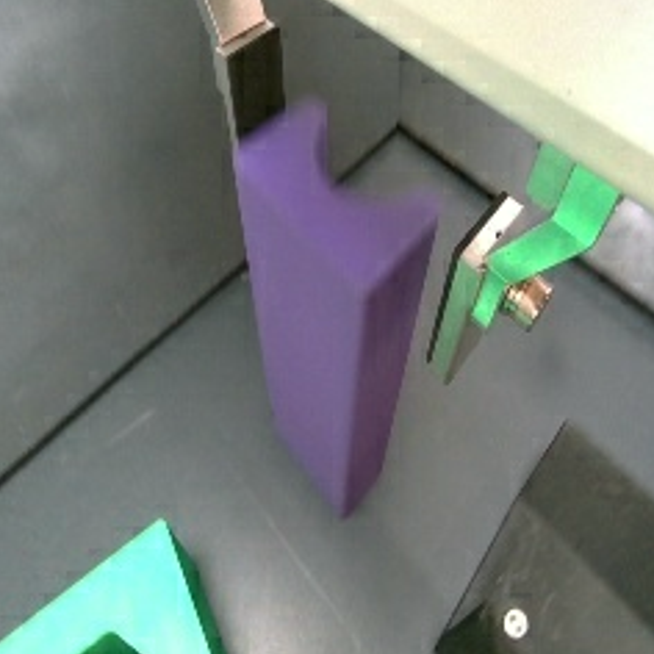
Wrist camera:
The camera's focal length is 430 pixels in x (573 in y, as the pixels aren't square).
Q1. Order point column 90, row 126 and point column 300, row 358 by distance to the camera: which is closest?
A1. point column 300, row 358

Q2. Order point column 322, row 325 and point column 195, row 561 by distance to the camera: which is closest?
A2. point column 322, row 325

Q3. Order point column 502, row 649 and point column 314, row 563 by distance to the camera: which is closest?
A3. point column 502, row 649

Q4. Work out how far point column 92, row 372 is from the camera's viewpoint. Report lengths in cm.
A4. approx. 25.8 cm

